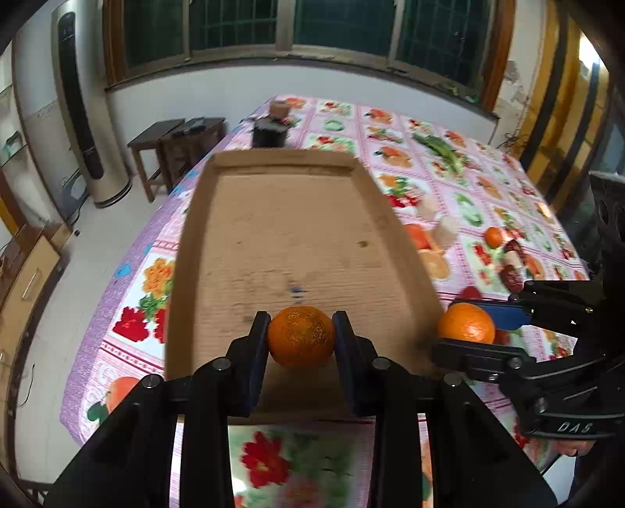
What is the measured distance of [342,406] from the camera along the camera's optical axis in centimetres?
14.5

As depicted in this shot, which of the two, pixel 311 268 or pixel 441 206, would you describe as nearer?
pixel 311 268

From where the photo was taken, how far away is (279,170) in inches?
12.67

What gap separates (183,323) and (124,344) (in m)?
0.068

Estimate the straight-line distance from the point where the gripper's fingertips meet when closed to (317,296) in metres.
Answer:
0.077

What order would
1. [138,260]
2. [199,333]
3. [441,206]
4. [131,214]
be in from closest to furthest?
[199,333] < [138,260] < [441,206] < [131,214]

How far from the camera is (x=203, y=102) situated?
4.048 ft

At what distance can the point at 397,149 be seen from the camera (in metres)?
0.445

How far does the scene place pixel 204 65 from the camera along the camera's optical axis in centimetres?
103.5

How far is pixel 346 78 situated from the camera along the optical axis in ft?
3.476

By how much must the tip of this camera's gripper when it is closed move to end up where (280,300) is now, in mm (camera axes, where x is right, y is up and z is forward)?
(-16, -2, 69)

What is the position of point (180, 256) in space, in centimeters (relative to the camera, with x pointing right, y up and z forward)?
(-9.8, -0.1, 18.0)

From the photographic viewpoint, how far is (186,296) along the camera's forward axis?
0.176 m

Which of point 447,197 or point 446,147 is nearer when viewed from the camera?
point 447,197

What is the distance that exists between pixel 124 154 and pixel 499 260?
7.744ft

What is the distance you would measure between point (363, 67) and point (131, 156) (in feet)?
6.122

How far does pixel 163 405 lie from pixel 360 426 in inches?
5.55

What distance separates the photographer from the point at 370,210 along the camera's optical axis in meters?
0.287

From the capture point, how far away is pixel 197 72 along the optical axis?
3.495ft

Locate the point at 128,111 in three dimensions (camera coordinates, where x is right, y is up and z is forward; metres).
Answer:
(-1.298, 1.095, 1.221)

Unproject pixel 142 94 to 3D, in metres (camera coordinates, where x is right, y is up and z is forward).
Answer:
(-1.123, 1.145, 1.141)

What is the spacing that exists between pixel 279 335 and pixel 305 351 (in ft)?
0.043

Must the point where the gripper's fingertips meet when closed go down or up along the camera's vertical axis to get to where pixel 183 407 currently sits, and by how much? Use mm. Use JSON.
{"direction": "down", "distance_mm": 18}

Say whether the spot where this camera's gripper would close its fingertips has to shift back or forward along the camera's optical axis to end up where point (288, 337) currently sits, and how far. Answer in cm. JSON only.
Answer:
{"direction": "back", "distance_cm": 3.1}

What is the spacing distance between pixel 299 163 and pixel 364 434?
0.319 meters

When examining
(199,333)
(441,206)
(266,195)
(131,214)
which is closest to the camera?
(199,333)

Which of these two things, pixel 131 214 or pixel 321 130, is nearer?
pixel 321 130
